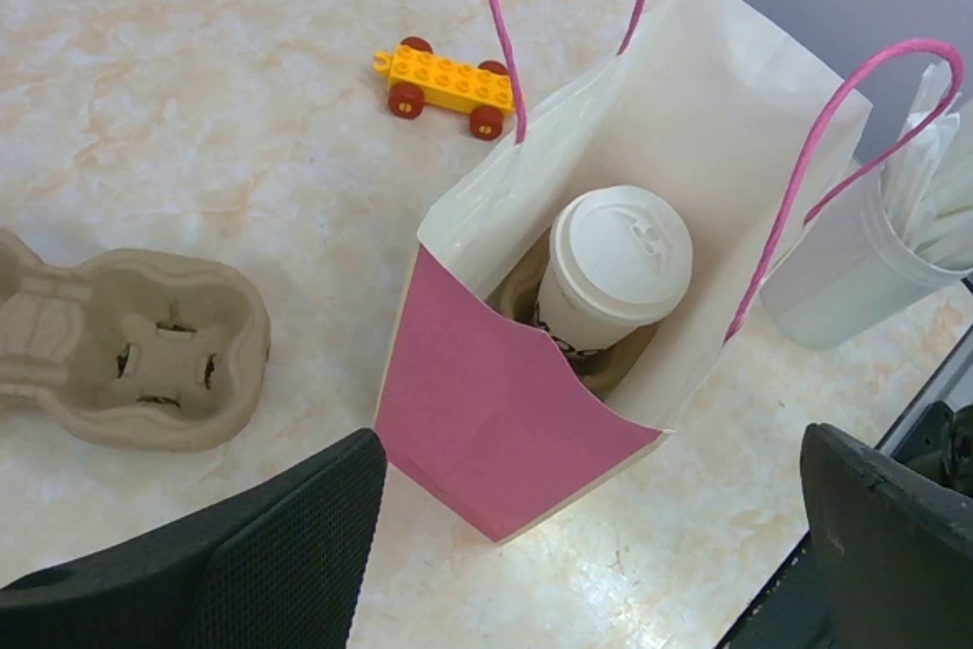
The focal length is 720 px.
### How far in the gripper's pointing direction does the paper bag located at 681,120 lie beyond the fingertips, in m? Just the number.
0.274

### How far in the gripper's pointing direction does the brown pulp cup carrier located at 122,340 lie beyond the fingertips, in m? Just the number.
0.185

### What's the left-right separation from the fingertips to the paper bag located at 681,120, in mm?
right 49

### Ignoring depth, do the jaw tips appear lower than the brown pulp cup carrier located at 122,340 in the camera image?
yes

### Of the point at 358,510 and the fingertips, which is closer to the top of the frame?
the fingertips

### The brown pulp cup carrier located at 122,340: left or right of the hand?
left

